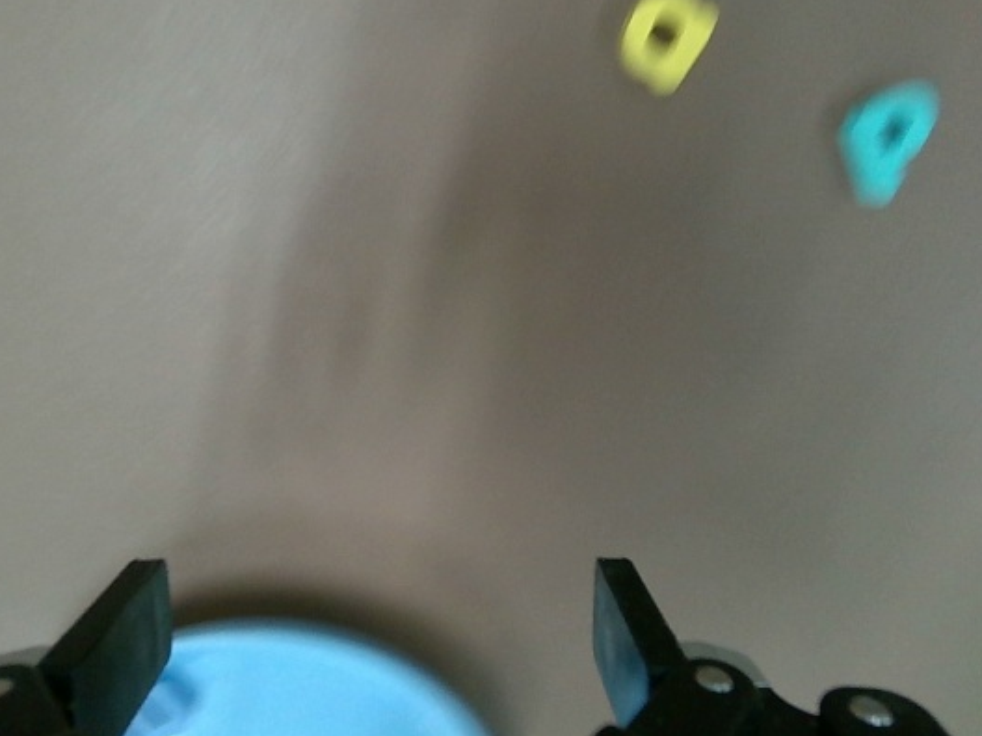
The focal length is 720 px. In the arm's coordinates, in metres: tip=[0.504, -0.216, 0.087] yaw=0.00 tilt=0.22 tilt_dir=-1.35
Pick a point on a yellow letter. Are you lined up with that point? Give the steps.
Yellow letter: at (670, 36)
Where the gripper would land: (386, 397)
Error right in the picture ~ 0.095 m
Error up in the picture ~ 0.119 m
Picture right, in the arm's axes = (cos(yaw), sin(yaw)) = (cos(0.00), sin(0.00)) = (1.000, 0.000)
Picture up, in the arm's axes = (-sin(yaw), cos(yaw)) = (0.000, 1.000)
Move = error right * picture right + error up * picture up = 0.095 * (1.000, 0.000) + 0.119 * (0.000, 1.000) = (0.095, 0.119) m
Goal = tip + move = (0.504, -0.216) + (0.095, 0.119) = (0.599, -0.097) m
Distance to move = sqrt(0.095**2 + 0.119**2) = 0.152 m
Lined up (within 0.02 m)? 0.152 >= 0.02, so no
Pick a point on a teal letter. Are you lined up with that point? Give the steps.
Teal letter: at (889, 140)
Where the gripper would land: (386, 397)
Error right in the picture ~ 0.173 m
Error up in the picture ~ 0.085 m
Picture right, in the arm's axes = (cos(yaw), sin(yaw)) = (cos(0.00), sin(0.00)) = (1.000, 0.000)
Picture up, in the arm's axes = (-sin(yaw), cos(yaw)) = (0.000, 1.000)
Move = error right * picture right + error up * picture up = 0.173 * (1.000, 0.000) + 0.085 * (0.000, 1.000) = (0.173, 0.085) m
Goal = tip + move = (0.504, -0.216) + (0.173, 0.085) = (0.677, -0.131) m
Distance to move = sqrt(0.173**2 + 0.085**2) = 0.193 m
Lined up (within 0.02 m)? 0.193 >= 0.02, so no
